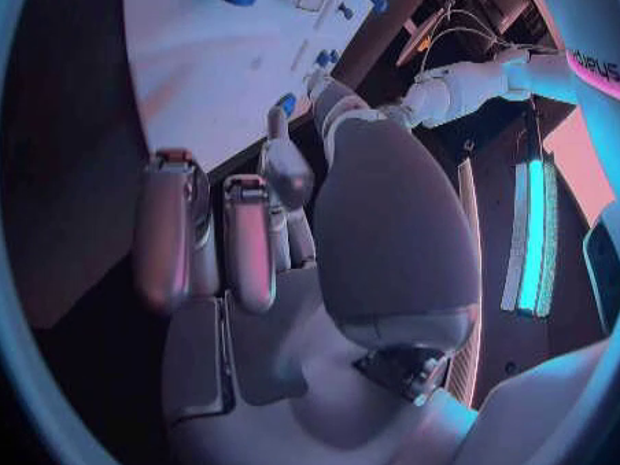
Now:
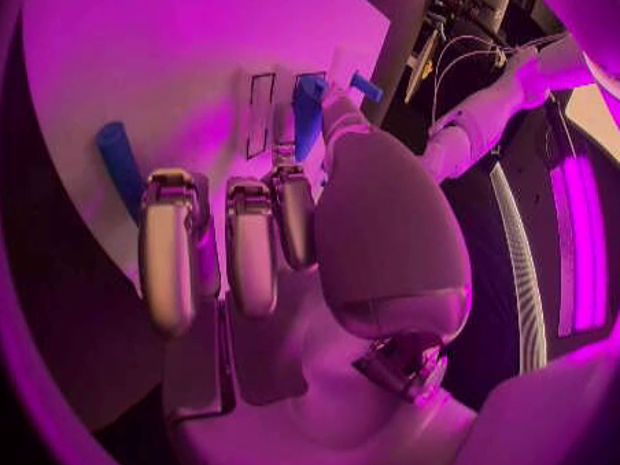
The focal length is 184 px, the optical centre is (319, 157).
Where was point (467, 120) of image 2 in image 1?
[452, 80]
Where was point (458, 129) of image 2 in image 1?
[443, 84]
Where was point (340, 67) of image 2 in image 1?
out of view
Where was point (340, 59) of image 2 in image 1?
out of view
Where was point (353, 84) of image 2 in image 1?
out of view
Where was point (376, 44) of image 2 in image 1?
out of view
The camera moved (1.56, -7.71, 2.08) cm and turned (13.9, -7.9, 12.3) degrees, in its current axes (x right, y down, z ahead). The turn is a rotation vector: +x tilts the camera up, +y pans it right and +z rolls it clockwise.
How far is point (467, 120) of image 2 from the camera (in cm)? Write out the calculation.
In image 1: (452, 80)
Lens distortion: too large to triangulate
Depth ≈ 32.7 cm
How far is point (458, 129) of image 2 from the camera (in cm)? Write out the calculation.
In image 1: (443, 84)
Lens distortion: too large to triangulate
Depth ≈ 33.0 cm
